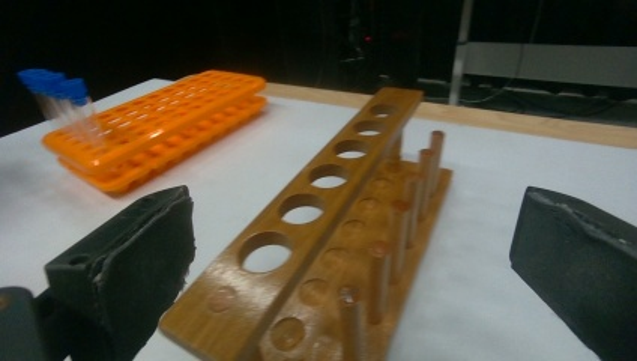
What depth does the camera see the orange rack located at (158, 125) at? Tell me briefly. 357 millimetres from the camera.
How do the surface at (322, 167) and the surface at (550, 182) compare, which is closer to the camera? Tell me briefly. The surface at (322, 167).
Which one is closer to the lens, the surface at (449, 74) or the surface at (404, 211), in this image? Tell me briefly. It looks like the surface at (404, 211) is nearer.
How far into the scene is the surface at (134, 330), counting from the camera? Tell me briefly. About 65 millimetres from the camera.
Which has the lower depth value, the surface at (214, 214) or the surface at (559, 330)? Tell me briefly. Looks like the surface at (559, 330).
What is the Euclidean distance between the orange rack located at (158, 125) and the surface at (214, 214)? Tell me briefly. Straight line: 136 millimetres.
